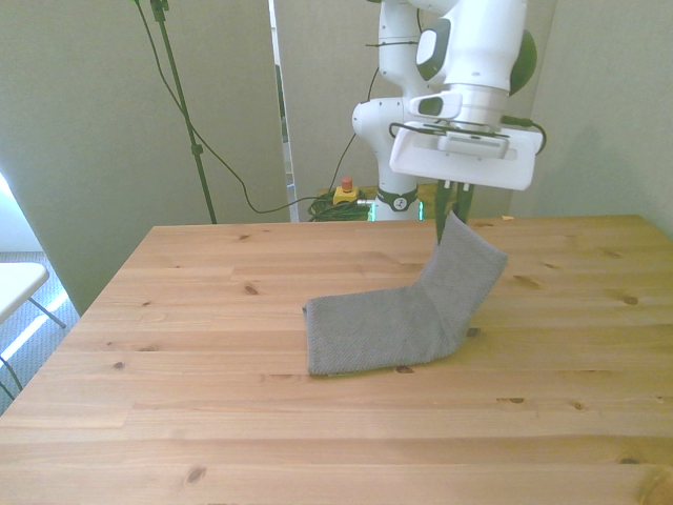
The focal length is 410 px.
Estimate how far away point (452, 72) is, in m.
0.54
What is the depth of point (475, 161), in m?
0.57
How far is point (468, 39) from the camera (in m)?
0.51
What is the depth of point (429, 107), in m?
0.54
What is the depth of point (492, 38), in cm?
49.5
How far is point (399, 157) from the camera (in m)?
0.58
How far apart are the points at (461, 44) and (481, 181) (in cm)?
17.9
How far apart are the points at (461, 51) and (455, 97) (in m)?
0.06
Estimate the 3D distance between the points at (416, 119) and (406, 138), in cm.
2.9
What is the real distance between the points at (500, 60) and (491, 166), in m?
0.13
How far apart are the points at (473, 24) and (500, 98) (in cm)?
9.5
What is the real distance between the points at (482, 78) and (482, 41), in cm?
4.2
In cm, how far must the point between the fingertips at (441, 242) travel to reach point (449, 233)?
2.3
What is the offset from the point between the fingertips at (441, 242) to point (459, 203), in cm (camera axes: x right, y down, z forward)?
1.8, -5.6, -3.2
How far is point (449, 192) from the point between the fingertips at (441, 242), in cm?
8.1
